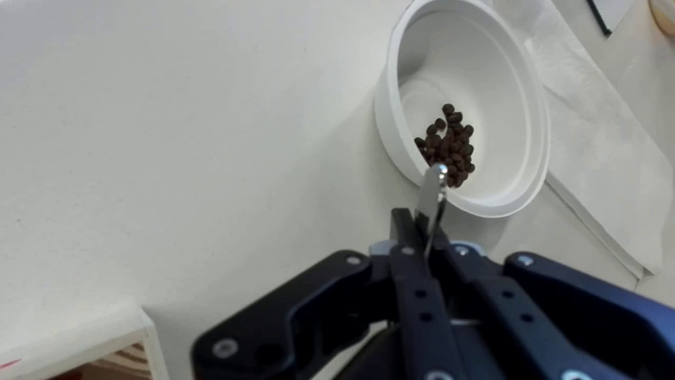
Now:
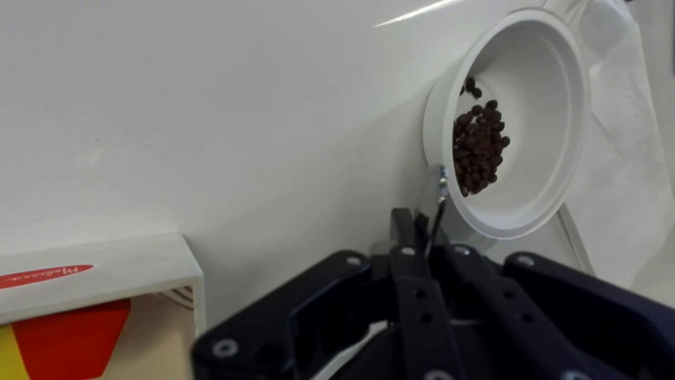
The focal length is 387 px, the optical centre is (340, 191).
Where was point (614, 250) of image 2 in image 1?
[626, 215]
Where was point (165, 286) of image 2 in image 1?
[105, 349]
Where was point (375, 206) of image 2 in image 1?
[356, 226]
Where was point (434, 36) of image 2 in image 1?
[360, 47]
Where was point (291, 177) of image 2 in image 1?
[253, 214]
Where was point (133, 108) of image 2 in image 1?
[55, 178]
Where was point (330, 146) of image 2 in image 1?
[287, 173]
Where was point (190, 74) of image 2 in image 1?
[113, 131]
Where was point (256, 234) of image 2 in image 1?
[230, 287]
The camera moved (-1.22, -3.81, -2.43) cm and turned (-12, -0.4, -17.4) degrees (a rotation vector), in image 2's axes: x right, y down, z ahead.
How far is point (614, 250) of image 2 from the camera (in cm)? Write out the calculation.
Same point in image 1: (626, 215)
Lens distortion: small
Corrected for the turn = (626, 215) rotated by (12, 0.4, 17.4) degrees = (618, 219)
Shift in y = 219 − 250 = -31 px
Pixels from centre = 219 − 191 = 28 px
Depth = (focal length × move down − pixels from centre × move ahead) / shift = (387 × (-3.81) − 28 × (-2.43)) / (-31) = (-1474.47 − (-68.04)) / (-31) = -1406.43 / (-31) = 45.4 cm
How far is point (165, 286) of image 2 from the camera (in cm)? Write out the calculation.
Same point in image 1: (105, 349)
Lens distortion: small
Corrected for the turn = (105, 349) rotated by (12, 0.4, 17.4) degrees = (95, 190)
Shift in y = 190 − 286 = -96 px
Pixels from centre = 190 − 191 = -1 px
Depth = (focal length × move down − pixels from centre × move ahead) / shift = (387 × (-3.81) − (-1) × (-2.43)) / (-96) = (-1474.47 − 2.43) / (-96) = -1476.9 / (-96) = 15.4 cm
